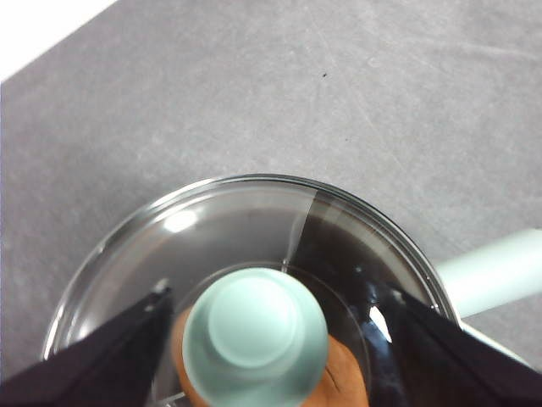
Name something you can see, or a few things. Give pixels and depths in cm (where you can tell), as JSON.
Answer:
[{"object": "glass", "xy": [229, 220]}, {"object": "orange-brown potato", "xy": [341, 379], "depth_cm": 14.7}, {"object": "knob", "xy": [253, 335], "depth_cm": 10.7}]

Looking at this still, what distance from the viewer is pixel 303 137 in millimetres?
380

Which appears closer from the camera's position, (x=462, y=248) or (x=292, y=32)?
(x=462, y=248)

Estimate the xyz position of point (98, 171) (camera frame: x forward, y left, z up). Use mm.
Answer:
(357, 165, 30)

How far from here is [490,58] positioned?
43.4 cm

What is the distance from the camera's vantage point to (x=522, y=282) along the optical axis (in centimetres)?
18.7

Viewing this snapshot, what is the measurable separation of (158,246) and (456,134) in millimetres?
321

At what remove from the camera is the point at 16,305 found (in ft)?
0.974

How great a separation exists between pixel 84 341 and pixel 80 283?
76mm

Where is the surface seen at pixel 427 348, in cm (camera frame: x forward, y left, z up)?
(9.0, -3.5, -3.4)

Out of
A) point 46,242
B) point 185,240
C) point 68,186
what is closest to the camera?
point 185,240

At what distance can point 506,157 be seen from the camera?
0.368 m

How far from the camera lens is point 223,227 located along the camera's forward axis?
0.191 metres

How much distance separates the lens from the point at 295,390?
11.5cm

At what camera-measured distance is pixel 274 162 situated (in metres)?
0.365

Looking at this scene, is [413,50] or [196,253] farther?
[413,50]

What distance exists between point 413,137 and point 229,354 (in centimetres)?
32.8

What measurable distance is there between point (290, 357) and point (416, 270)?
81mm
